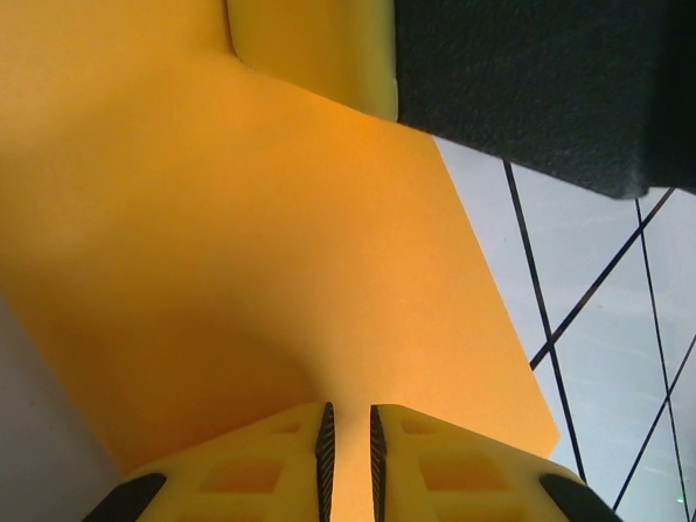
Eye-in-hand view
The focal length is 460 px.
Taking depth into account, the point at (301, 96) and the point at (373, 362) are 6cm apart.
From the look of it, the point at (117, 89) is 7cm from the camera.
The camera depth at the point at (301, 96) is 9cm.
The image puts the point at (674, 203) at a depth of 26cm.
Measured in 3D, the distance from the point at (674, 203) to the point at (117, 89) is 28cm.
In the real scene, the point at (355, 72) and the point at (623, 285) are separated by 20cm, point to point.
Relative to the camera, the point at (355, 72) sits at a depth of 6cm.
